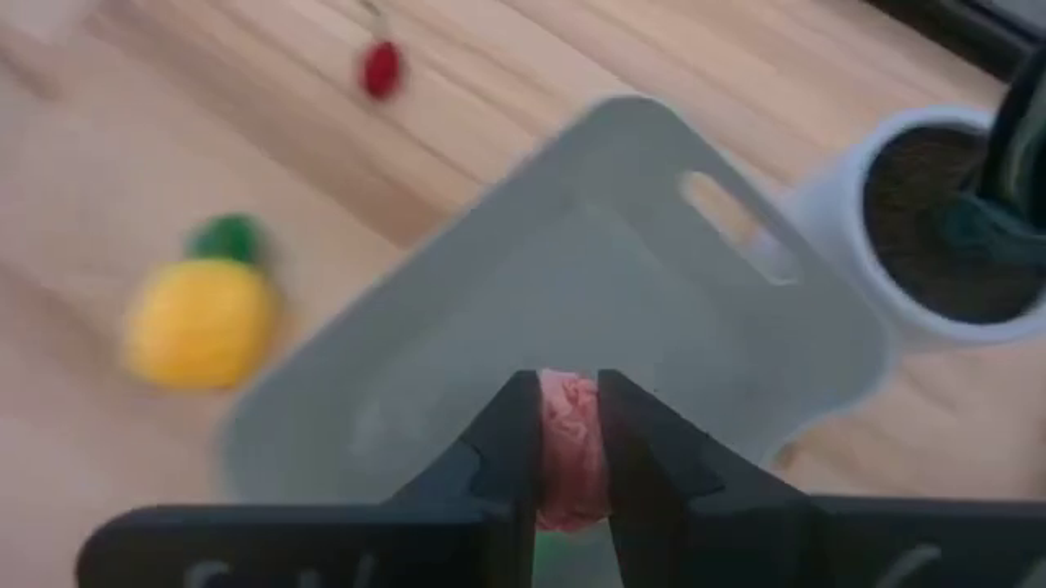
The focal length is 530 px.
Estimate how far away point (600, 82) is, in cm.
28.8
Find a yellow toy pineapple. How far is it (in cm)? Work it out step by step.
Location: (201, 319)
Endpoints: (164, 267), (258, 365)
Span in pixels = √((258 − 164)² + (365 − 267)²) = 136 px
True span ≈ 5.4 cm
Depth = focal length × true span / span in pixels = 530 × 5.4 / 136 = 21.0 cm
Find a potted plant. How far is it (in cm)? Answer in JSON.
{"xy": [920, 213], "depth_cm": 19.7}
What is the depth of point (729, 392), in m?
0.252
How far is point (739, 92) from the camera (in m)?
0.294
